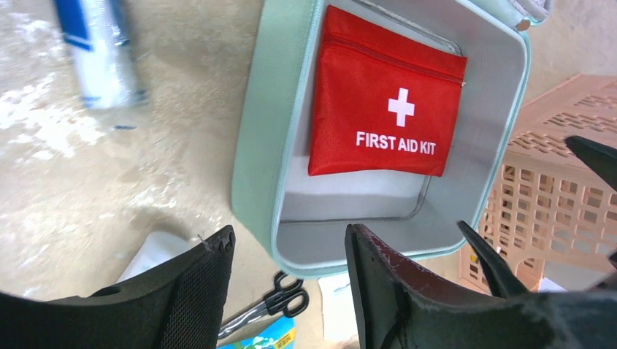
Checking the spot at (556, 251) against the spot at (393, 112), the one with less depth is the spot at (393, 112).
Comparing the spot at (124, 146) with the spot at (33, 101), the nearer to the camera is the spot at (33, 101).
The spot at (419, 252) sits 300 mm from the camera.
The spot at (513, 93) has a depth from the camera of 307 mm.
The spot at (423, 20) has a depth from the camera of 307 mm.
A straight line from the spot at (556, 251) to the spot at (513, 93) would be 199 mm long.
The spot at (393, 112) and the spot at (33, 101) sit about 272 mm from each other.
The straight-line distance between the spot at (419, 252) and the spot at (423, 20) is 227 mm.
